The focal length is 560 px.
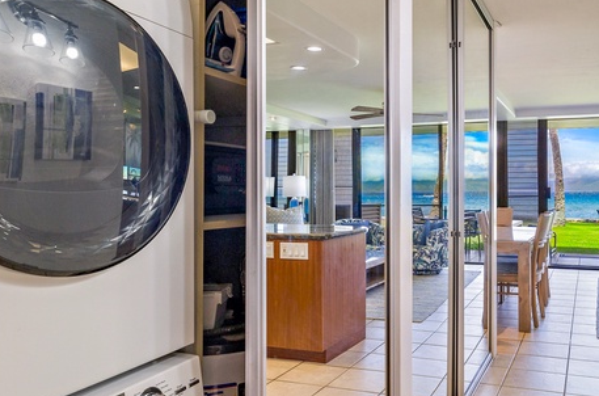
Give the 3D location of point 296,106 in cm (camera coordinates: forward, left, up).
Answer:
(149, 0, 24)

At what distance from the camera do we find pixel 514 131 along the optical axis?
28.7 ft

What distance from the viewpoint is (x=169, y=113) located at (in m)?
1.12

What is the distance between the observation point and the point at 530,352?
3.89 meters

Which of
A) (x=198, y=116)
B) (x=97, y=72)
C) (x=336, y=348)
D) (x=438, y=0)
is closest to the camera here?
(x=97, y=72)

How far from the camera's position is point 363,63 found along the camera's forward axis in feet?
6.11

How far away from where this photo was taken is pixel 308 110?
1536mm

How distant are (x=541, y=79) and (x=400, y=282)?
194 inches

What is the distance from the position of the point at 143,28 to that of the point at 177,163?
10.0 inches

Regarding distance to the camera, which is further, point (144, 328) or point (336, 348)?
point (336, 348)

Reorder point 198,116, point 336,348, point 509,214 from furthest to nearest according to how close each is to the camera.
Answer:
point 509,214
point 336,348
point 198,116

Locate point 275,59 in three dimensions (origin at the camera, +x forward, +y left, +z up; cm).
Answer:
(134, 5, 33)

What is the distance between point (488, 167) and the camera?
12.4 ft

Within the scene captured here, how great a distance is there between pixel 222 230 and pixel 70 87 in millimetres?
591

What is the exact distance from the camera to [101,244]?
100 cm

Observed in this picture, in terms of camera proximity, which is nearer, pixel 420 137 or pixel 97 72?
pixel 97 72

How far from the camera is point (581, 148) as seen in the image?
8791mm

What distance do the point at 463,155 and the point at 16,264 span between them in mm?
2576

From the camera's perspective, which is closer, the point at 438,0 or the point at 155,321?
the point at 155,321

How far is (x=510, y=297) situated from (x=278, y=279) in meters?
5.07

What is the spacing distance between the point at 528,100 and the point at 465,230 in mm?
5210

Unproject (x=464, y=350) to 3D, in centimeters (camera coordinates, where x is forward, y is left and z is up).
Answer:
(309, -95, -88)

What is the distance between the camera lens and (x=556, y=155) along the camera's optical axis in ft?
28.4
